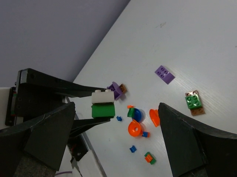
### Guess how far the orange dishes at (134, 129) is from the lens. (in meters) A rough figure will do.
Approximately 0.47 m

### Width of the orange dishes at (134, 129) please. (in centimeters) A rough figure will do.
Approximately 5 cm

